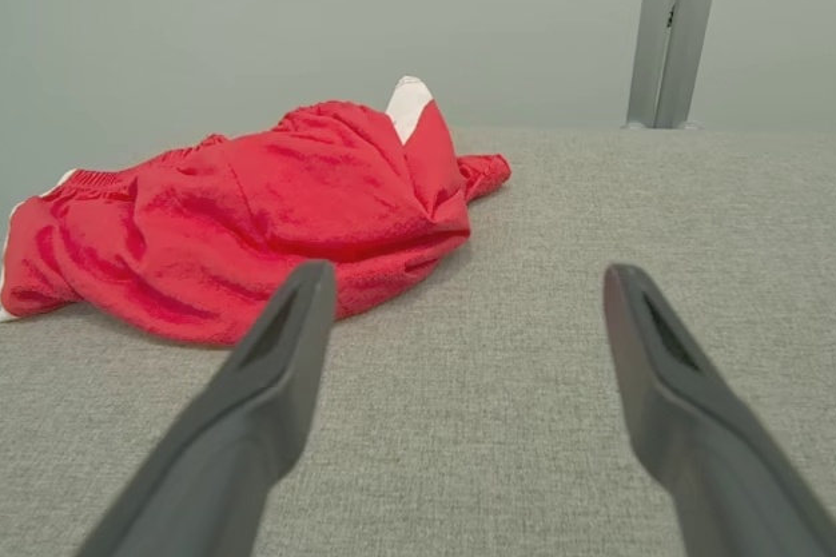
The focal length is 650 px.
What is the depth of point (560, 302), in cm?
28.4
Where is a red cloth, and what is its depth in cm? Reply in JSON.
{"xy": [166, 241], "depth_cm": 28.4}
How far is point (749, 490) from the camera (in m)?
0.066
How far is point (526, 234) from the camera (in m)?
0.329
